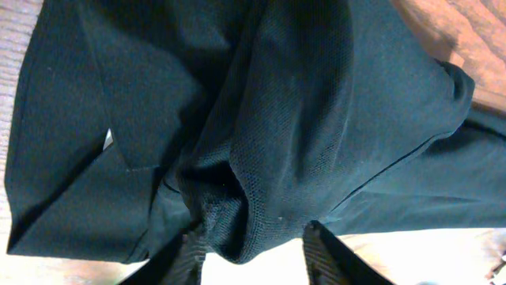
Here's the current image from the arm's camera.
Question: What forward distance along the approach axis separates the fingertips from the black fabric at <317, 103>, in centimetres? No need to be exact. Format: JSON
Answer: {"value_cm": 3}

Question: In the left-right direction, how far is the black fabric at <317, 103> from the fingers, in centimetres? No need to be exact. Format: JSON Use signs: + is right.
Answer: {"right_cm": 3}

